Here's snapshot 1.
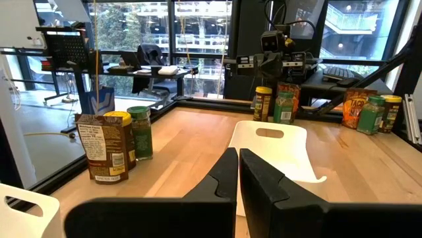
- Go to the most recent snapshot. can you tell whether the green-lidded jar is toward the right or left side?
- Left
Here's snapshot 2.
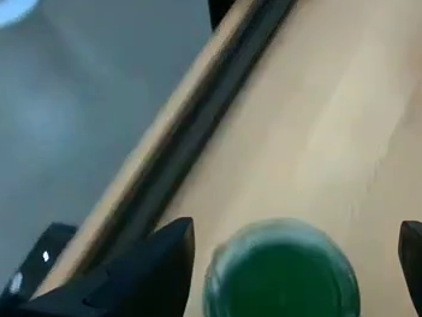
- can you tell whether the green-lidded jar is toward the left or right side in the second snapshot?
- Right
